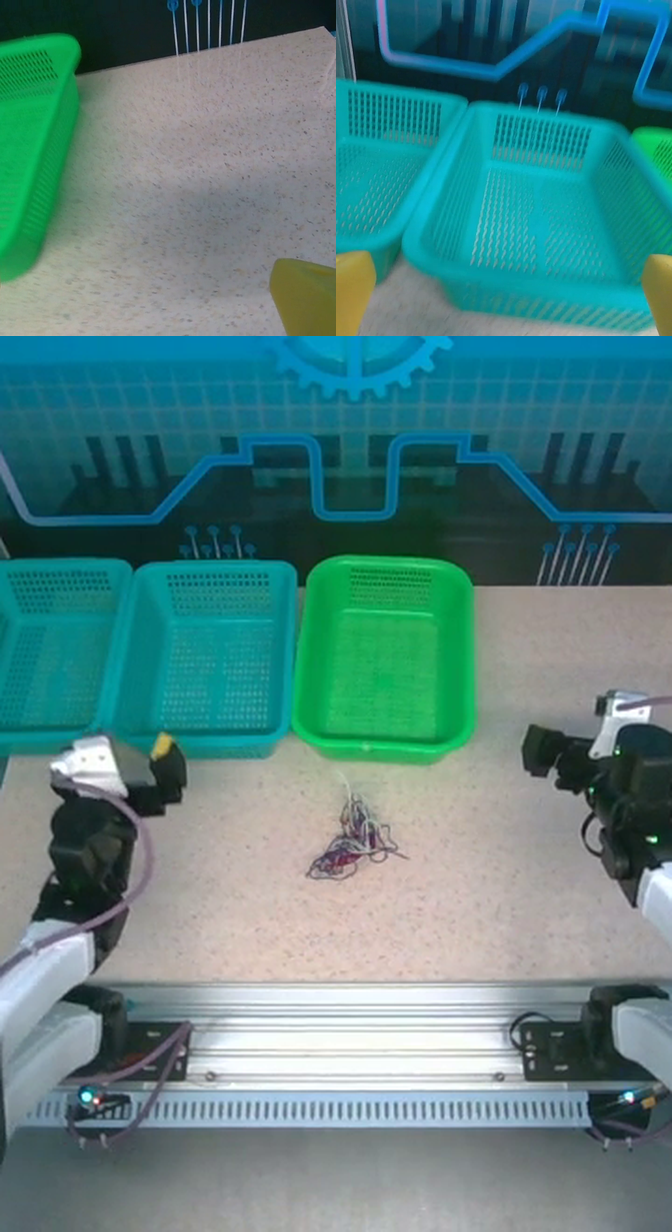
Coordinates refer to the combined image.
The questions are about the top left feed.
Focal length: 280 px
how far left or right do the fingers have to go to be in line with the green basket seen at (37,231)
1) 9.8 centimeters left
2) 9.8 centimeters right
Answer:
1
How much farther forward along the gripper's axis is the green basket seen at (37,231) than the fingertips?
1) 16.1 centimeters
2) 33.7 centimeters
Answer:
1
